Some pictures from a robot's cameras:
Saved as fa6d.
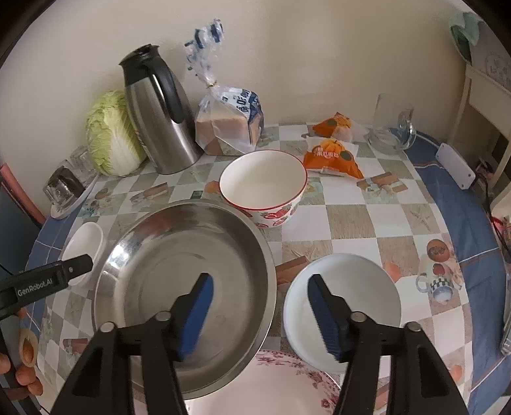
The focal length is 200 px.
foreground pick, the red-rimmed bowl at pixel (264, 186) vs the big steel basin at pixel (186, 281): big steel basin
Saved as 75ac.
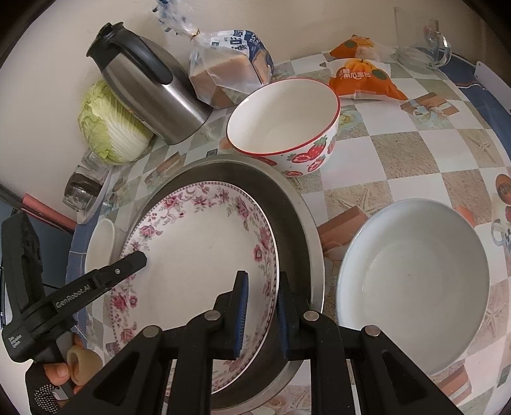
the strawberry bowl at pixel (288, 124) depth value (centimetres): 23.2
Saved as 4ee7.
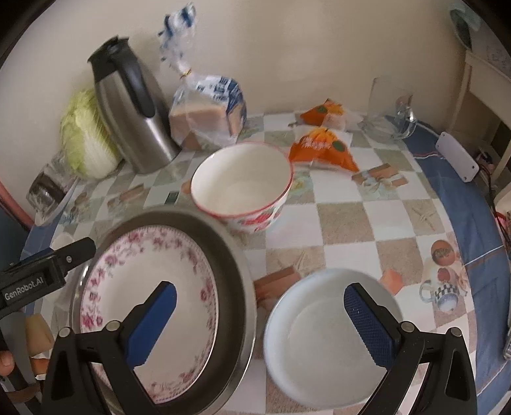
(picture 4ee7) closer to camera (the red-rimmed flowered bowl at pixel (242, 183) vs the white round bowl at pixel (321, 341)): white round bowl
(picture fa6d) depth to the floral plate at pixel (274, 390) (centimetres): 14.1
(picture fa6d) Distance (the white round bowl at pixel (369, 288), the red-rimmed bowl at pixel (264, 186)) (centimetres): 21.2
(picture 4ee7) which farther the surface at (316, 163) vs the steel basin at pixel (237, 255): surface at (316, 163)
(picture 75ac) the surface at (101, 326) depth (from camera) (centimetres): 25.7
